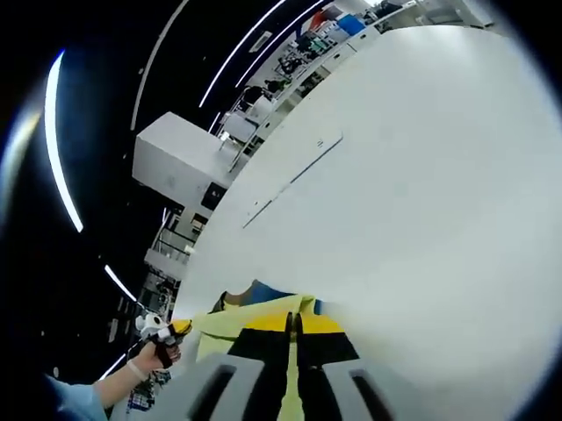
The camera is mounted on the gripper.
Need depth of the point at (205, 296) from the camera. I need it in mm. Roughly 439mm.
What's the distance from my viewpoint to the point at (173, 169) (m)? Estimated at 2.353m.
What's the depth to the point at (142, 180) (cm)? 250.2cm or so.
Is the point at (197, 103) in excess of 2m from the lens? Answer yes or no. Yes.
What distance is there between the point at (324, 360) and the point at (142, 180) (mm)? approx 3728mm
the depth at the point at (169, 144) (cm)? Its depth is about 217.6cm.
